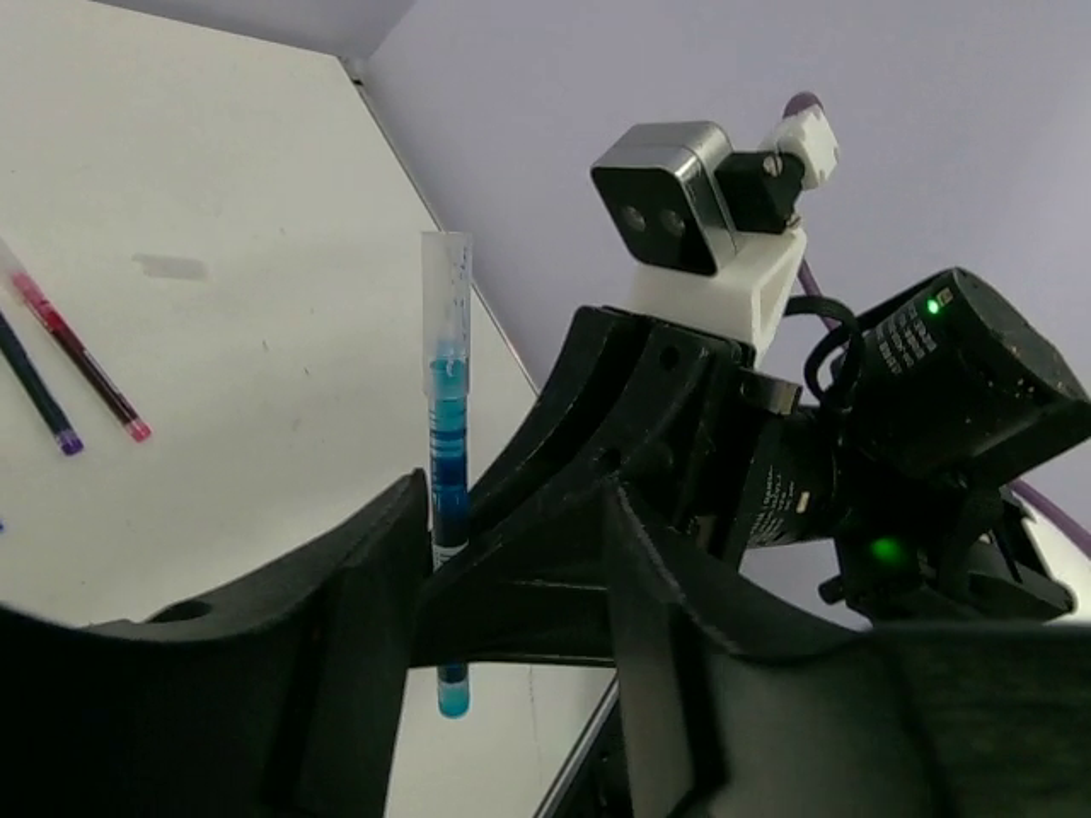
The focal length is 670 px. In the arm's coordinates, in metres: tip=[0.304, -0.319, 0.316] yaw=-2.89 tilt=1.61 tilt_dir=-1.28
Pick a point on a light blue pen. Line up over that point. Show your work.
Light blue pen: pixel (452, 532)
Where the gripper would land: (47, 751)
Offset right in the picture ≈ 0.010 m
Offset up in the picture ≈ 0.009 m
Picture right, in the arm's axes = (cos(yaw), sin(yaw)) = (cos(-2.89), sin(-2.89)) = (-0.969, -0.249)
Picture up, in the arm's axes = (-sin(yaw), cos(yaw)) = (0.249, -0.969)
Move = offset right * picture right + offset up * picture up = 0.010 * (-0.969, -0.249) + 0.009 * (0.249, -0.969) = (-0.007, -0.011) m
Target = tip + move = (0.304, -0.319) + (-0.007, -0.011) = (0.297, -0.330) m
Distance to move = sqrt((-0.007)^2 + (-0.011)^2) = 0.013 m
Lined up already (within 0.02 m)? 0.013 < 0.02, so yes
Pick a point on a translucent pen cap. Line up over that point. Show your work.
Translucent pen cap: pixel (440, 341)
Where the gripper would land: (47, 751)
Offset right in the picture ≈ -0.025 m, after correcting for the viewing angle (in raw pixels, the point is right of the landing spot)
Offset up in the picture ≈ 0.033 m
Picture right, in the arm's axes = (cos(yaw), sin(yaw)) = (cos(-2.89), sin(-2.89)) = (-0.969, -0.249)
Picture up, in the arm's axes = (-sin(yaw), cos(yaw)) = (0.249, -0.969)
Move = offset right * picture right + offset up * picture up = -0.025 * (-0.969, -0.249) + 0.033 * (0.249, -0.969) = (0.032, -0.026) m
Target = tip + move = (0.304, -0.319) + (0.032, -0.026) = (0.336, -0.345) m
Distance to move = sqrt(0.032^2 + (-0.026)^2) = 0.041 m
Lined up already (within 0.02 m)? 0.041 >= 0.02, so no
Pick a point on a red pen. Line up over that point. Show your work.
Red pen: pixel (51, 319)
Where the gripper would land: (47, 751)
Offset right in the picture ≈ -0.102 m
Offset up in the picture ≈ 0.203 m
Picture right, in the arm's axes = (cos(yaw), sin(yaw)) = (cos(-2.89), sin(-2.89)) = (-0.969, -0.249)
Picture up, in the arm's axes = (-sin(yaw), cos(yaw)) = (0.249, -0.969)
Move = offset right * picture right + offset up * picture up = -0.102 * (-0.969, -0.249) + 0.203 * (0.249, -0.969) = (0.149, -0.171) m
Target = tip + move = (0.304, -0.319) + (0.149, -0.171) = (0.453, -0.490) m
Distance to move = sqrt(0.149^2 + (-0.171)^2) = 0.227 m
Lined up already (within 0.02 m)? 0.227 >= 0.02, so no
